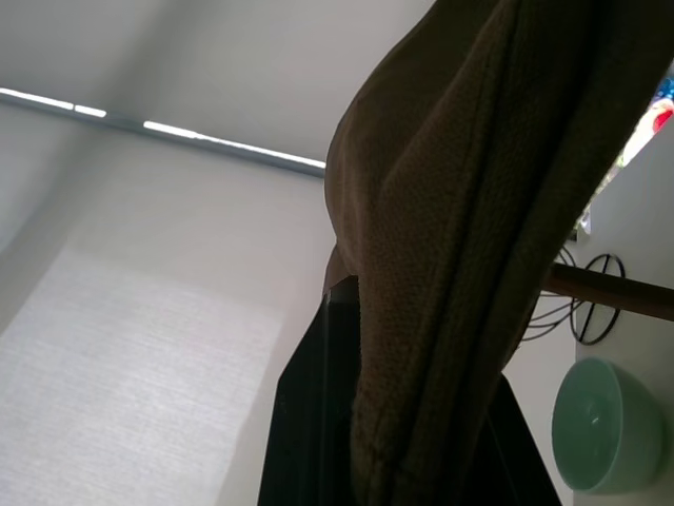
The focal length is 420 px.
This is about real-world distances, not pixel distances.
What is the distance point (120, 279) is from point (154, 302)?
3.40 inches

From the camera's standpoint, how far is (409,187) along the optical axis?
6.1 cm

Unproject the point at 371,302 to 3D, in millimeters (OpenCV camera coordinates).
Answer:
(5, 7, 63)

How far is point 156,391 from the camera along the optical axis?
0.695 meters

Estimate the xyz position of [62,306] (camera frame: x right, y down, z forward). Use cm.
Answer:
(-51.0, 9.3, 76.6)

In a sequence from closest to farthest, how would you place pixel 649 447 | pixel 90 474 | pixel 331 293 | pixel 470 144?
pixel 470 144, pixel 331 293, pixel 649 447, pixel 90 474

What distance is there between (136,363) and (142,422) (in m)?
0.102

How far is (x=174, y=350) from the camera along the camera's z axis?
72.9 cm

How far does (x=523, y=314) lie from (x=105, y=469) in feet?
2.505

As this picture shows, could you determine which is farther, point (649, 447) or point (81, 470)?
point (81, 470)

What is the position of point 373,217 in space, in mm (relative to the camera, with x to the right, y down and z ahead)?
(6, -6, 65)

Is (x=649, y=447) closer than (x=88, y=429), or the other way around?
(x=649, y=447)

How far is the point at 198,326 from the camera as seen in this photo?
0.752 metres

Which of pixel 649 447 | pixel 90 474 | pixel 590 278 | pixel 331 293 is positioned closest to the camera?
pixel 331 293

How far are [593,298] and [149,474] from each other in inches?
27.49

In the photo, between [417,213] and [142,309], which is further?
[142,309]

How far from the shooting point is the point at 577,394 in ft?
1.496

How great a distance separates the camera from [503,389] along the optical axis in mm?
69

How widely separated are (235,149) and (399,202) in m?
0.938

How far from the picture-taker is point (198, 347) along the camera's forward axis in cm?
73.4

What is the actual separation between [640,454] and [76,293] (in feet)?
2.866

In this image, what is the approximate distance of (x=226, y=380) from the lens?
70.8 centimetres

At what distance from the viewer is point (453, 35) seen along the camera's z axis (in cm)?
8.0
